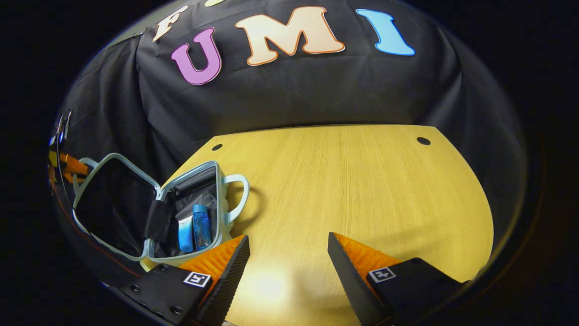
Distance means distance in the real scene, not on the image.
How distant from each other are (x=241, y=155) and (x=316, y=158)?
0.29 metres

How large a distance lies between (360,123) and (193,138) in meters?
0.92

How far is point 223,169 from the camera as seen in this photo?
0.55 metres

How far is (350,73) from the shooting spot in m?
0.47

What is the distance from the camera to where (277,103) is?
62.3cm

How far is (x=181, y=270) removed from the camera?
59 mm

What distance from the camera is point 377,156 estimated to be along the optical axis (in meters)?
0.44

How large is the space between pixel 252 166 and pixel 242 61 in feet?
1.58

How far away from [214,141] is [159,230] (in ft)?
2.06

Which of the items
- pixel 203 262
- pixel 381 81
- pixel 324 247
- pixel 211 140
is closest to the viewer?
pixel 203 262

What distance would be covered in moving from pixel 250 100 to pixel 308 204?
542 mm

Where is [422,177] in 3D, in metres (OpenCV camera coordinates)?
(0.363, 0.038, 0.324)

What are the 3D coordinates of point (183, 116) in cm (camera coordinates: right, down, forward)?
(-60.3, -31.8, 74.2)

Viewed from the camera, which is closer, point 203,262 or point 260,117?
point 203,262

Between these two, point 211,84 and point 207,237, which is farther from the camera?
point 211,84

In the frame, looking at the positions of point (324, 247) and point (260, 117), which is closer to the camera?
point (324, 247)

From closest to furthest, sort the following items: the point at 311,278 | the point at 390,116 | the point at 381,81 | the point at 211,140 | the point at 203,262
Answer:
the point at 203,262 < the point at 311,278 < the point at 381,81 < the point at 390,116 < the point at 211,140

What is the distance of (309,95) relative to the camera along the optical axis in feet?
1.88

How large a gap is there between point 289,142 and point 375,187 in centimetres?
36.2

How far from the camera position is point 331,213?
12.43 inches

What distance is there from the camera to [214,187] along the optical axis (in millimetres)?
419

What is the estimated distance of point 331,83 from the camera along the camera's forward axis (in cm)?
51.8

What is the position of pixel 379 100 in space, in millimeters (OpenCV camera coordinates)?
(354, -286, 515)
